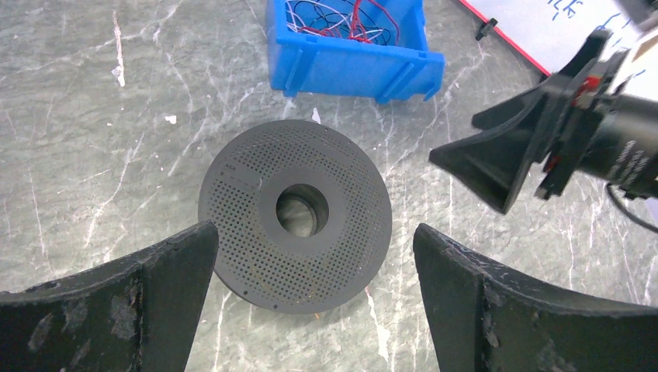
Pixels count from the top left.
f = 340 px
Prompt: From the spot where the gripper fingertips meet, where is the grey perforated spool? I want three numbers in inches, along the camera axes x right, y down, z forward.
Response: [-0.9, 2.6, 6.6]

